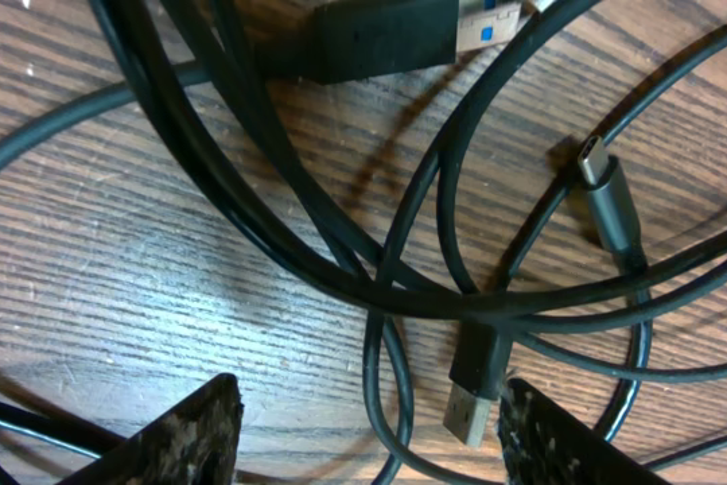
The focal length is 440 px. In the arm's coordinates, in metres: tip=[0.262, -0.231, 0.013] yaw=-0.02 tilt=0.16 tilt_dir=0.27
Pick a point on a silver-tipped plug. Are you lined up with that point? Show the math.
Silver-tipped plug: at (478, 384)
Where the gripper would land: (358, 340)
Error right in the picture ≈ 0.026 m
Error up in the picture ≈ -0.001 m
Picture right, in the arm's axes = (cos(yaw), sin(yaw)) = (cos(-0.02), sin(-0.02)) = (1.000, -0.020)
Picture up, in the arm's axes = (-sin(yaw), cos(yaw)) = (0.020, 1.000)
Move = error right × picture right + error up × picture up = 0.026 × (1.000, -0.020) + (-0.001) × (0.020, 1.000) = (0.026, -0.002) m
Target = tip + move = (0.262, -0.231) + (0.026, -0.002) = (0.288, -0.233) m
Length of the move = √(0.026² + (-0.002)²) = 0.026 m
Lined up (within 0.02 m)? 0.026 ≥ 0.02, so no
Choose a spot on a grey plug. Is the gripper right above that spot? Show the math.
Grey plug: at (607, 196)
Where the gripper would land: (358, 340)
Error right in the picture ≈ 0.054 m
Error up in the picture ≈ 0.041 m
Picture right, in the arm's axes = (cos(yaw), sin(yaw)) = (cos(-0.02), sin(-0.02)) = (1.000, -0.020)
Picture up, in the arm's axes = (-sin(yaw), cos(yaw)) = (0.020, 1.000)
Move = error right × picture right + error up × picture up = 0.054 × (1.000, -0.020) + 0.041 × (0.020, 1.000) = (0.055, 0.040) m
Target = tip + move = (0.262, -0.231) + (0.055, 0.040) = (0.317, -0.191) m
Length of the move = √(0.055² + 0.040²) = 0.068 m
Lined up (within 0.02 m)? 0.068 ≥ 0.02, so no
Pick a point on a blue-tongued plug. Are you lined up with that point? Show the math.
Blue-tongued plug: at (388, 34)
Where the gripper would land: (358, 340)
Error right in the picture ≈ 0.006 m
Error up in the picture ≈ 0.072 m
Picture right, in the arm's axes = (cos(yaw), sin(yaw)) = (cos(-0.02), sin(-0.02)) = (1.000, -0.020)
Picture up, in the arm's axes = (-sin(yaw), cos(yaw)) = (0.020, 1.000)
Move = error right × picture right + error up × picture up = 0.006 × (1.000, -0.020) + 0.072 × (0.020, 1.000) = (0.007, 0.072) m
Target = tip + move = (0.262, -0.231) + (0.007, 0.072) = (0.269, -0.159) m
Length of the move = √(0.007² + 0.072²) = 0.072 m
Lined up (within 0.02 m)? 0.072 ≥ 0.02, so no
